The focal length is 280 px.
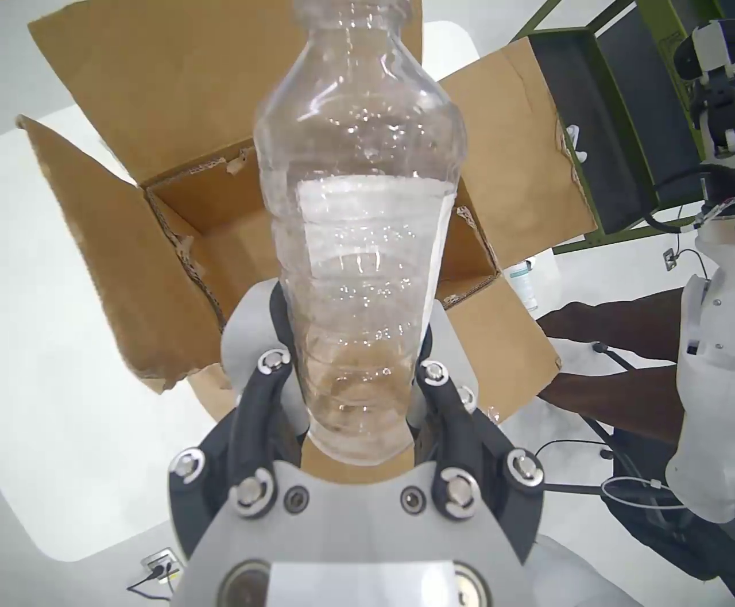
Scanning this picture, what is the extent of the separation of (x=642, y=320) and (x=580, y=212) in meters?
0.650

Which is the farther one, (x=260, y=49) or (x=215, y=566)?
(x=260, y=49)

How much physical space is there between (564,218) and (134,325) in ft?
1.365

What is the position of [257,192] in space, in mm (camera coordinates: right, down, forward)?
(-129, -145, 345)

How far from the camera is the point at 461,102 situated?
29.5 cm

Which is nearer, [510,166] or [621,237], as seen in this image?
[510,166]

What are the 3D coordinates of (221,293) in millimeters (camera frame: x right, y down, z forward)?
(-157, -14, 311)

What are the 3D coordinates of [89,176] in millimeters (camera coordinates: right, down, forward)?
(-170, -82, 160)

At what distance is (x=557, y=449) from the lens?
4.481 ft

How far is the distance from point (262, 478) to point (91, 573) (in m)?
1.515

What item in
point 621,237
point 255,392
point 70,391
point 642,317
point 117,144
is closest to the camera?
point 255,392

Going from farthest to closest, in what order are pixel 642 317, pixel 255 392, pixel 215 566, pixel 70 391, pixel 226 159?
pixel 642 317 > pixel 70 391 > pixel 226 159 > pixel 255 392 > pixel 215 566

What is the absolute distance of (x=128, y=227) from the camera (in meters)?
0.181

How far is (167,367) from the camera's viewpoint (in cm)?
15.2

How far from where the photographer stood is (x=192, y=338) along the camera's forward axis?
7.53 inches

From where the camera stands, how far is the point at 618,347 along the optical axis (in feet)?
2.619

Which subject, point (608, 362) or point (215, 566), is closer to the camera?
point (215, 566)

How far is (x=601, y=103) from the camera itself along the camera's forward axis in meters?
0.860

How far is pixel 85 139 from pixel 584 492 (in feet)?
5.761

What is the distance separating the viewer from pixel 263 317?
10.5 centimetres

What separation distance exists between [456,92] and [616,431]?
1.263 m

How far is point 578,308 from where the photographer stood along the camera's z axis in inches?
35.96

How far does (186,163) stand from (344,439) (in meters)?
0.267
